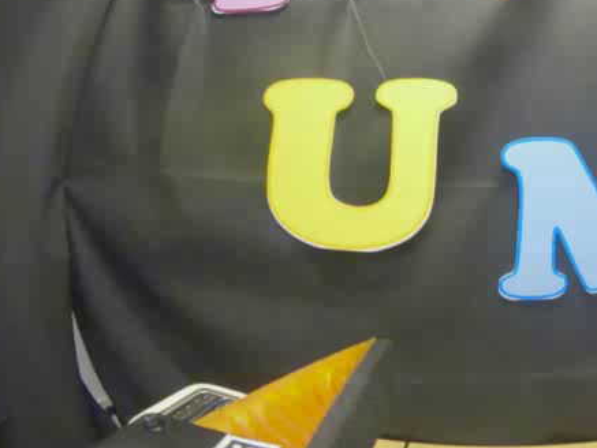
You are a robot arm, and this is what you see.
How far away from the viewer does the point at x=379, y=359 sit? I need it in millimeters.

It's roughly 149mm from the lens.

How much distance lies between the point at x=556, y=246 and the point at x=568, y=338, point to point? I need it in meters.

The distance is about 0.189m.

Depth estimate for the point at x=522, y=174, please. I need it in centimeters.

Roughly 61.0cm from the viewpoint.

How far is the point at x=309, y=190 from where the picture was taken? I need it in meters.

Maybe 0.738m.

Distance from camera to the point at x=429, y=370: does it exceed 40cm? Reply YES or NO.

YES

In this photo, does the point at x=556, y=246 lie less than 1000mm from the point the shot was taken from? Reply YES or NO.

YES

